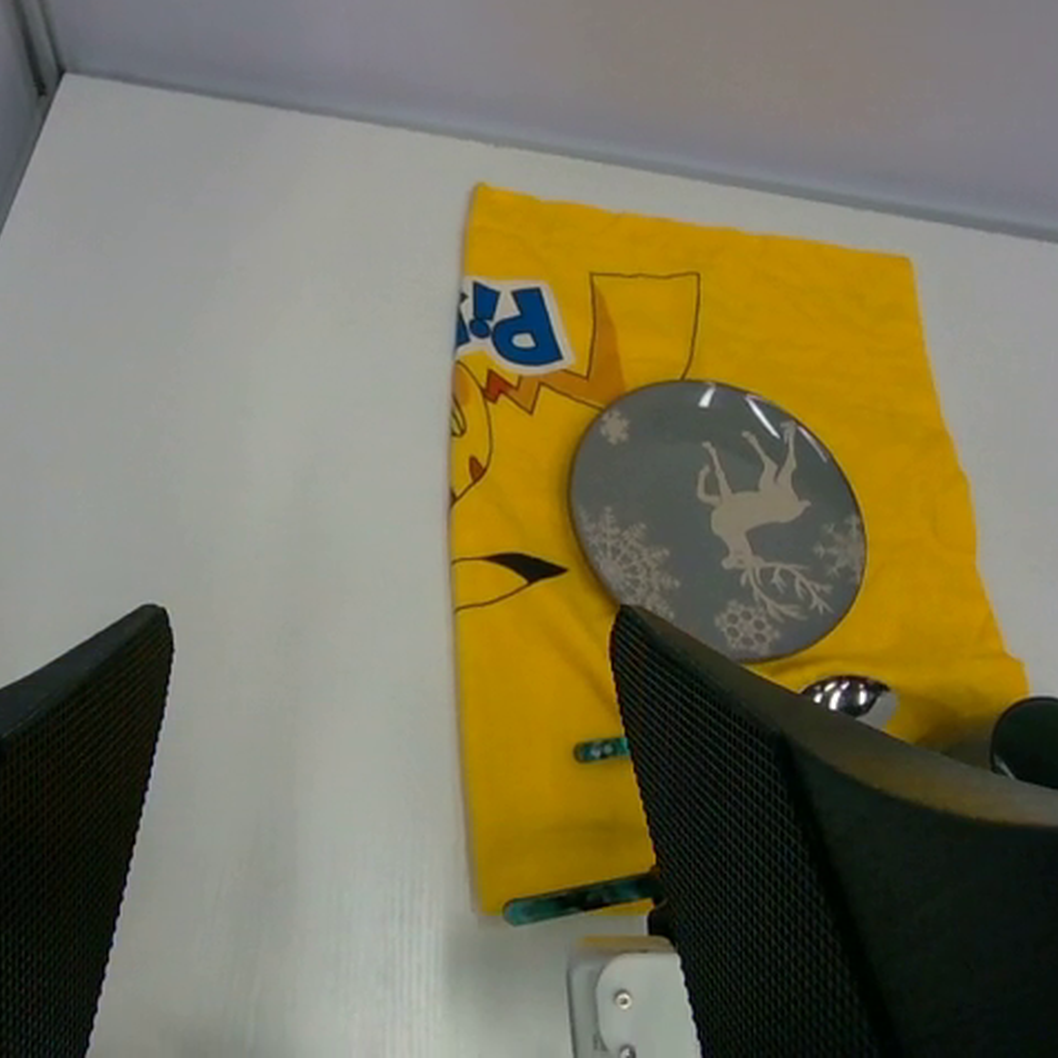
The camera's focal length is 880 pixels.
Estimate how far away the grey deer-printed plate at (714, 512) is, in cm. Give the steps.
Physical span ≈ 20.8 cm
Edge pixels: (581, 446), (858, 582)
Span in the image = sqrt((858 - 581)^2 + (582 - 446)^2) = 309 px
Depth = focal length * physical span / span in the image = 880 * 20.8 / 309 = 59.2 cm
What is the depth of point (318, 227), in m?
0.68
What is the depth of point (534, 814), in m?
0.51
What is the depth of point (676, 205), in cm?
73.8
